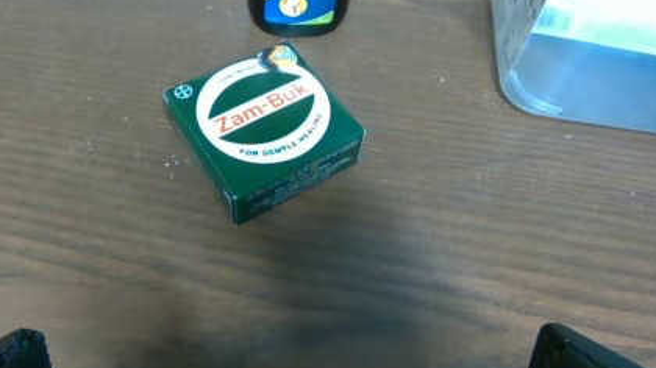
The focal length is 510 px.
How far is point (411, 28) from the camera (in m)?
0.28
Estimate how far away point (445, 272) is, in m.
0.21
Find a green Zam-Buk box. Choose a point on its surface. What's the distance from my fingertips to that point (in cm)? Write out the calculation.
Where the fingertips would meet: pixel (273, 353), depth ≈ 9.5 cm
Green Zam-Buk box: pixel (266, 139), depth ≈ 20.7 cm
Forward = object depth - fingertip depth = 20.7 - 9.5 = 11.2 cm
Right of the fingertips ≈ -0.4 cm
Down from the fingertips ≈ -4.8 cm
Total distance = sqrt(forward^2 + right^2 + down^2) = sqrt(11.2^2 + (-0.4)^2 + (-4.8)^2) = 12.2 cm
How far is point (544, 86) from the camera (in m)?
0.23
